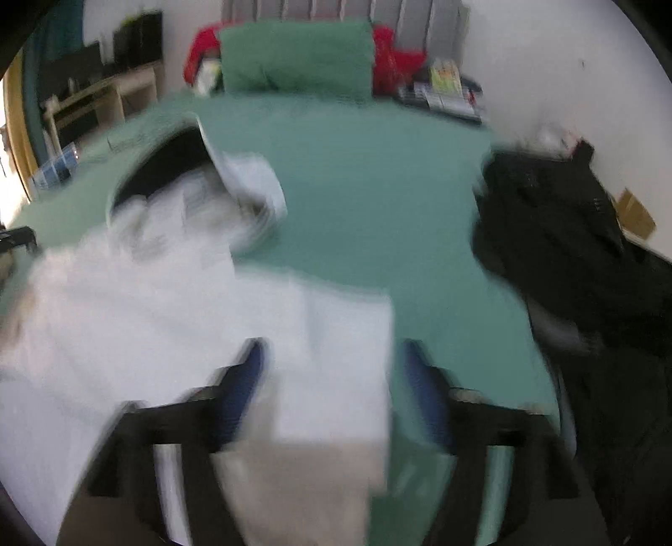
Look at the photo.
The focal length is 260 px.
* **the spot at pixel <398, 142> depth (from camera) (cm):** 49.8
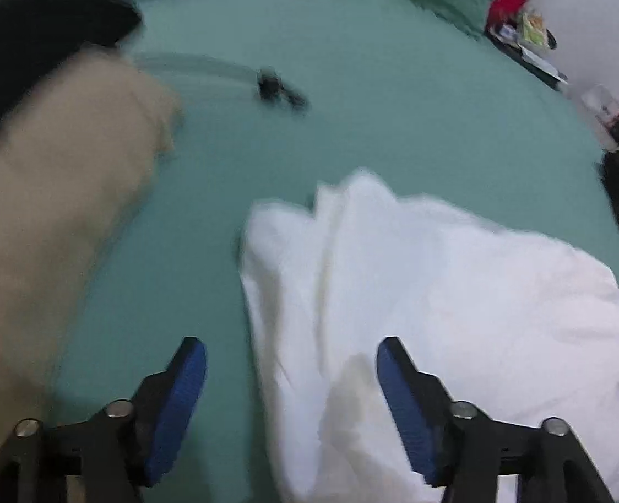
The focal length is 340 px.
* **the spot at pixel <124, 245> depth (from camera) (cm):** 14.4
